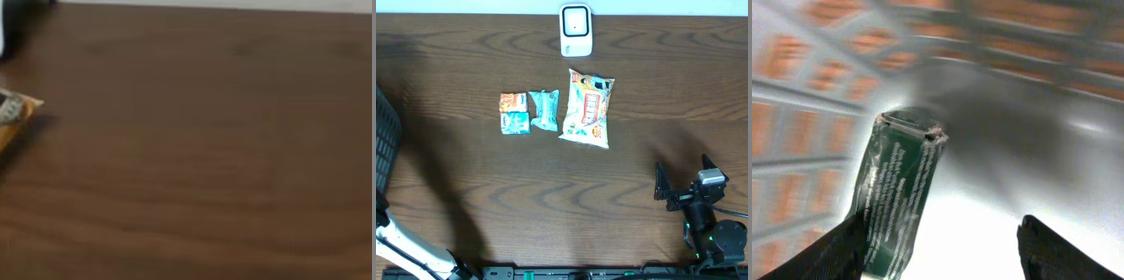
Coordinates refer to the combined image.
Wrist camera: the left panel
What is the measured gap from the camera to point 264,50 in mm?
524

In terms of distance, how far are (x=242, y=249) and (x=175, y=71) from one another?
0.200 meters

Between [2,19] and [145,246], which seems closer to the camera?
[145,246]

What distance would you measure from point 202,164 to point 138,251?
3.38 inches

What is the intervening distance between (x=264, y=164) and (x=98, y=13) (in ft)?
0.915

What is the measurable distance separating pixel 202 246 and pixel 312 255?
0.059 meters

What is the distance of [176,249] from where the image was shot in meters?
0.332

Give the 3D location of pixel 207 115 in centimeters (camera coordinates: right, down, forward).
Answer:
(1.5, -1.8, 43.9)

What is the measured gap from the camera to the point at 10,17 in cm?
50.4

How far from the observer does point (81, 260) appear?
0.322 metres

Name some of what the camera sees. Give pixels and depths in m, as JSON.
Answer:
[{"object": "counter", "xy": [303, 186], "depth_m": 0.378}]

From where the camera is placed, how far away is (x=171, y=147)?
40.6cm

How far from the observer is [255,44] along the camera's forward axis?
21.03 inches

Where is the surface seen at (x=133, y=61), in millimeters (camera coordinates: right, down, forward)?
(-46, -68, 506)

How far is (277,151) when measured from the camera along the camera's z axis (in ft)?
1.330

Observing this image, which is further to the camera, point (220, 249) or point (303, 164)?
point (303, 164)

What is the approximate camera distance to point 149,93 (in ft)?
1.522

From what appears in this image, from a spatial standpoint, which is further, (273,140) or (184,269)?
(273,140)
